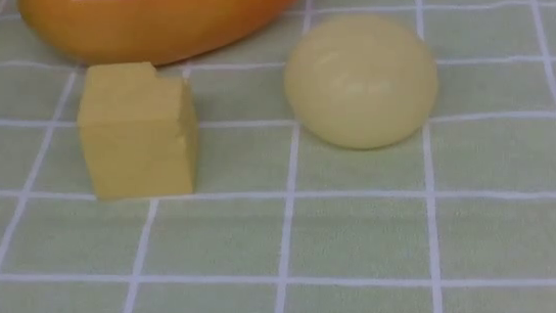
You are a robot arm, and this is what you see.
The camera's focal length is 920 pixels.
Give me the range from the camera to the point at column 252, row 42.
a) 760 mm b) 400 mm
b
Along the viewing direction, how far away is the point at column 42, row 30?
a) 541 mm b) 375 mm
b
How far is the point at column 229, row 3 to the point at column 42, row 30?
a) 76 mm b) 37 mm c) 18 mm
a
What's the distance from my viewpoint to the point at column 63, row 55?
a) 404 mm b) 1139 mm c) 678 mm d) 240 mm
a
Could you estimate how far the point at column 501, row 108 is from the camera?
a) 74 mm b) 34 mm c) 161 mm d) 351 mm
d
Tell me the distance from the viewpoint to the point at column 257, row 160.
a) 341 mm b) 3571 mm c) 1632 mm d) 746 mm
a
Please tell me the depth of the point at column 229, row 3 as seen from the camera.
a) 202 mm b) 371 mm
b
